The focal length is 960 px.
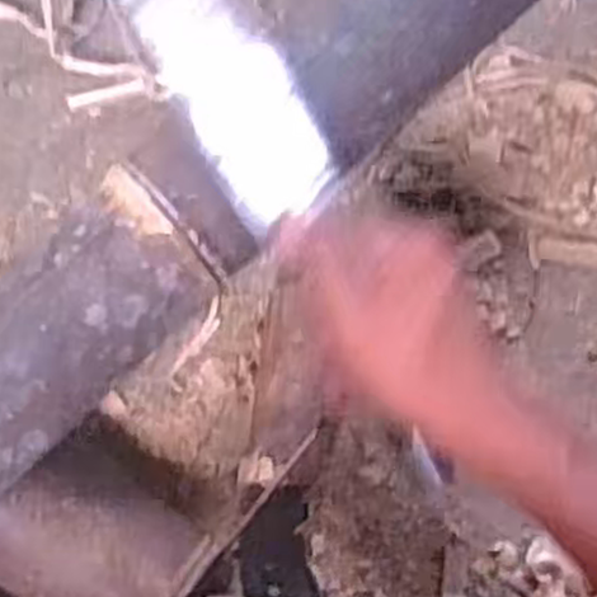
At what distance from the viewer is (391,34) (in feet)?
1.507

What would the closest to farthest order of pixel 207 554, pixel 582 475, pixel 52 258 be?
pixel 582 475, pixel 52 258, pixel 207 554

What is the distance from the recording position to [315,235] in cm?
44.4

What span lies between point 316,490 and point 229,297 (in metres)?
0.122

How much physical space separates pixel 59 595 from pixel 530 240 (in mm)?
331

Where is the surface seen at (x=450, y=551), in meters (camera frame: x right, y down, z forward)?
(0.087, 0.146, 0.541)

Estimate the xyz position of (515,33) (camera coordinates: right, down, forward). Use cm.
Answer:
(13.7, -16.7, 61.2)

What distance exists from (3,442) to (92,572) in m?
0.086

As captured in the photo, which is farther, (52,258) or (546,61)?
(546,61)

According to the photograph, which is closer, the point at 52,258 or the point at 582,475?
the point at 582,475

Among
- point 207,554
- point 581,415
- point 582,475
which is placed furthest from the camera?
point 581,415

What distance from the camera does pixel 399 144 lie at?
588 mm

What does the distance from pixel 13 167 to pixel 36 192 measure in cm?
1.9

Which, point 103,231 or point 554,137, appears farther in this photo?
point 554,137

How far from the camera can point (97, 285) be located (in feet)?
1.446

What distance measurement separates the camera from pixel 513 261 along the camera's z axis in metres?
0.575

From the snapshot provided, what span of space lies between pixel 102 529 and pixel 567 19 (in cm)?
41.8

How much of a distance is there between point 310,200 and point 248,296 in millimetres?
129

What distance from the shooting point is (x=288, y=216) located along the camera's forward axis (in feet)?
1.463

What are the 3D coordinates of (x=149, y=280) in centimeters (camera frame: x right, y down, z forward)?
(-6.7, -0.8, 44.6)

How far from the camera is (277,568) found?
0.534m

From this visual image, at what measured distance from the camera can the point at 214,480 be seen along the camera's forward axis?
546 millimetres

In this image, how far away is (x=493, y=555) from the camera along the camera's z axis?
545mm
